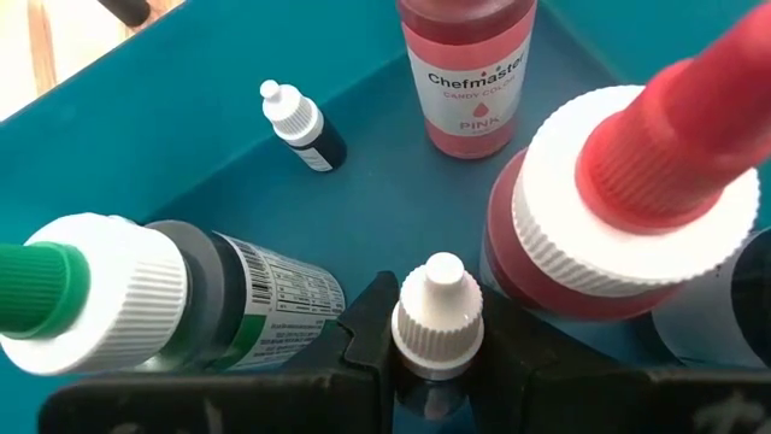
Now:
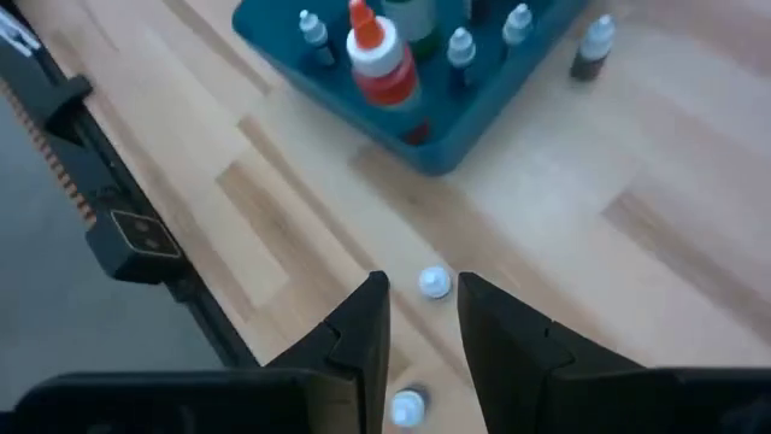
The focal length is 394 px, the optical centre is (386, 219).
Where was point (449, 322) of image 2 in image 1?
out of view
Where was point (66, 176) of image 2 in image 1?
out of view
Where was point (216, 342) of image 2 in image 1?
out of view
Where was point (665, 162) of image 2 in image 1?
out of view
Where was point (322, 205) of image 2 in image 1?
out of view
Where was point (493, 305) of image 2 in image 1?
on the gripper
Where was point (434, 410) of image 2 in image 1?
out of view
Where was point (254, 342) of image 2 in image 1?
out of view
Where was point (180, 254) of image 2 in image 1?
out of view
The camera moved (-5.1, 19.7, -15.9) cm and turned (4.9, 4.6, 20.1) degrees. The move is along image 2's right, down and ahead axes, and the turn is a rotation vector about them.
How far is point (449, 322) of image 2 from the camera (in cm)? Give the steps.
Same point in image 1: out of view, so can't triangulate
Depth: about 24.9 cm
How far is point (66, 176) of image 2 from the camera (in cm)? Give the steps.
Same point in image 1: out of view, so can't triangulate
Depth: about 34.0 cm
